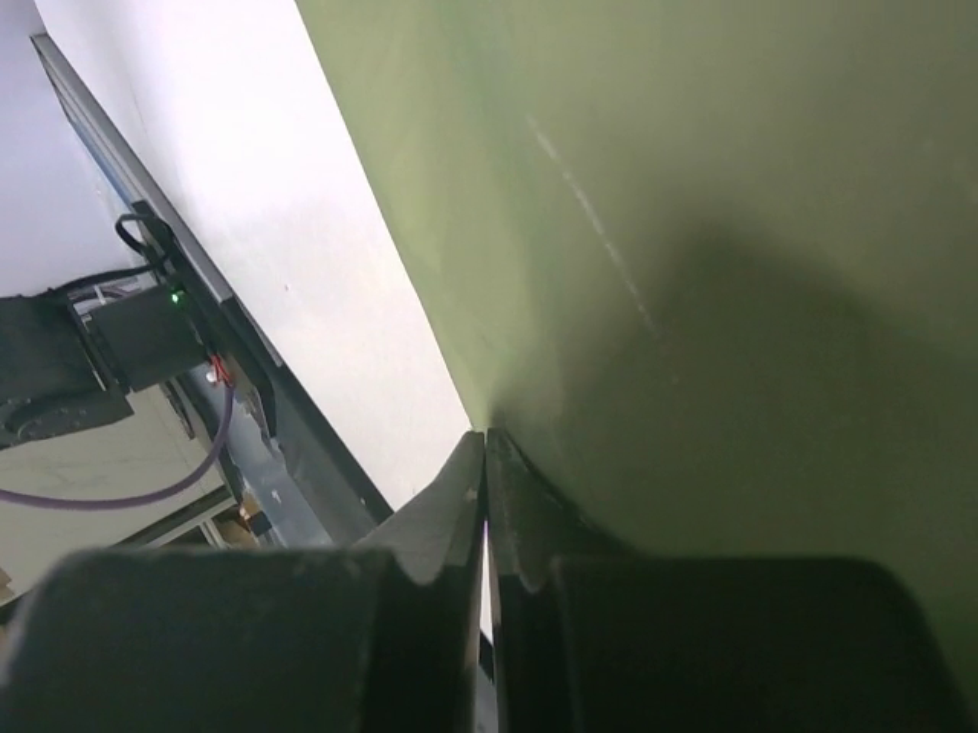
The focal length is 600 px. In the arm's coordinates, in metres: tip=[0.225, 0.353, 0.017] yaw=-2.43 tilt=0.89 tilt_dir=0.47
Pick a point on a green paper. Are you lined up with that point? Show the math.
Green paper: pixel (688, 229)
Where the gripper would land, going straight down: (504, 433)
Error right in the picture ≈ 0.040 m
Error up in the picture ≈ 0.071 m
Picture right, in the arm's axes = (cos(yaw), sin(yaw)) = (cos(-2.43), sin(-2.43)) = (-0.757, -0.653)
Picture up, in the arm's axes = (-sin(yaw), cos(yaw)) = (0.653, -0.757)
Move = error right · picture right + error up · picture up = 0.040 · (-0.757, -0.653) + 0.071 · (0.653, -0.757) = (0.016, -0.080) m
Target = tip + move = (0.225, 0.353) + (0.016, -0.080) = (0.241, 0.273) m
Length of the move = √(0.016² + (-0.080)²) = 0.082 m
Lined up (within 0.02 m)? 0.082 ≥ 0.02, so no
